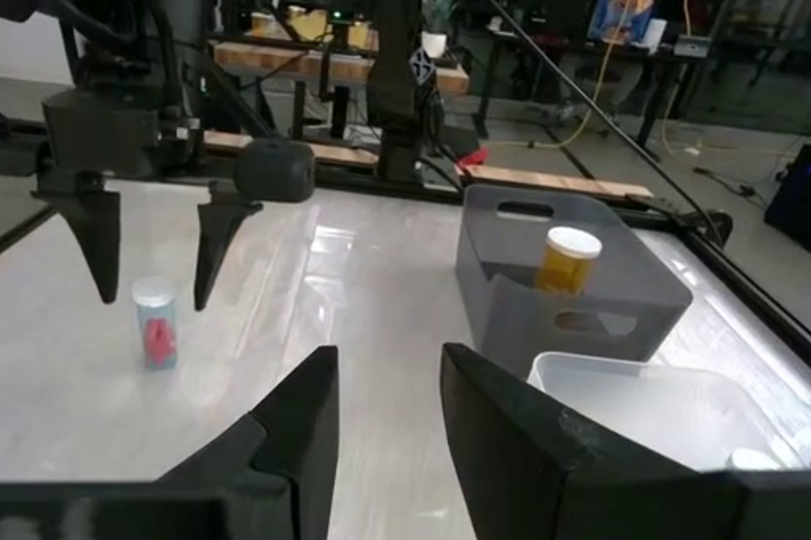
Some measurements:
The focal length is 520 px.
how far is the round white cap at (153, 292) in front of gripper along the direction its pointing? 21.1cm
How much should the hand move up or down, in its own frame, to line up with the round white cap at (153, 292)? down: 6.5cm
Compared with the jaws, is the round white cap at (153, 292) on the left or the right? left
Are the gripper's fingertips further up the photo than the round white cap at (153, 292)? no
